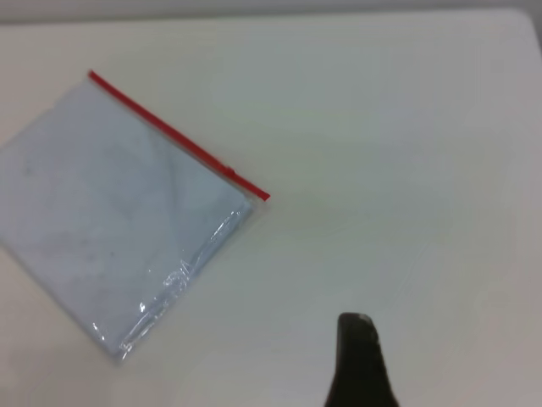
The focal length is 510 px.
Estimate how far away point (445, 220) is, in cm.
54.6
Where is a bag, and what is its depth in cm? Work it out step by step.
Pixel: (118, 220)
Opposite edges: (37, 280), (175, 129)
Apparent span = √((175 - 37)² + (280 - 129)²) = 205 px
Actual span ≈ 22.8 cm
Depth = focal length · actual span / apparent span = 510 · 22.8 / 205 = 56.7 cm
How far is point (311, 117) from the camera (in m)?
0.619
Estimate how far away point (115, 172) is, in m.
0.605
